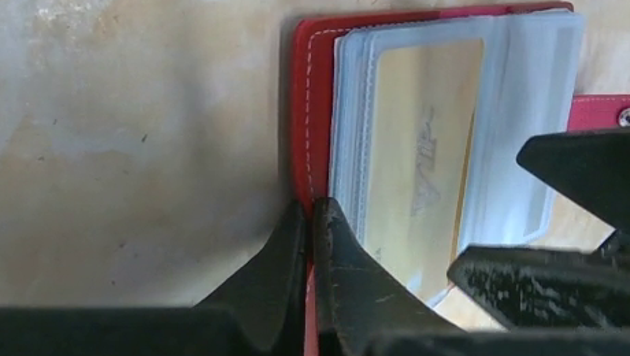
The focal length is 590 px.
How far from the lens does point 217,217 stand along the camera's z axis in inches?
5.33

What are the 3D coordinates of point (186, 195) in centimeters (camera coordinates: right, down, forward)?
(-2.7, 0.4, 12.7)

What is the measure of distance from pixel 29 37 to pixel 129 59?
0.02 m

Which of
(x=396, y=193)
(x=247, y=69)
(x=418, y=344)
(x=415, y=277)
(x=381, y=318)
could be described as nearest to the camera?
(x=418, y=344)

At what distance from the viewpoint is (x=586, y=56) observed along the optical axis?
0.891ft

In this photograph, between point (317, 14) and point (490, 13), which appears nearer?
point (317, 14)

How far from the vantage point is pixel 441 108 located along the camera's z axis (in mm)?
178

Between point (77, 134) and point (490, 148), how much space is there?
14.7cm

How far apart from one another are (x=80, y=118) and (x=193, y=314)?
7.7 cm

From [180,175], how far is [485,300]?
3.52 inches

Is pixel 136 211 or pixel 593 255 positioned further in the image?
pixel 593 255

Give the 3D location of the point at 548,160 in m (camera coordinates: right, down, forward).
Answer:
(0.082, -0.006, 0.207)

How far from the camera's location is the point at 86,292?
0.12 metres

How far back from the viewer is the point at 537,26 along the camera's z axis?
207mm

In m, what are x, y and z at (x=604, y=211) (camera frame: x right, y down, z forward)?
(0.100, 0.011, 0.205)

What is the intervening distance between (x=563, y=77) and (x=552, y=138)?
42 mm

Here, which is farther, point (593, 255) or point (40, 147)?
point (593, 255)

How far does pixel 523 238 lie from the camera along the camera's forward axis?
0.25m

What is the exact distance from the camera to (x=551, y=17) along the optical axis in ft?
0.69

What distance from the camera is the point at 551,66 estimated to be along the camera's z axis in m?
0.22

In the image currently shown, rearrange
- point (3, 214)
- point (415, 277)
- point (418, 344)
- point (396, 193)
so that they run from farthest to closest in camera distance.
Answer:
point (415, 277), point (396, 193), point (3, 214), point (418, 344)

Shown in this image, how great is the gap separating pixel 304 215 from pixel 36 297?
56mm

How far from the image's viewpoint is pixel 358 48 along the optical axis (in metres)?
0.14
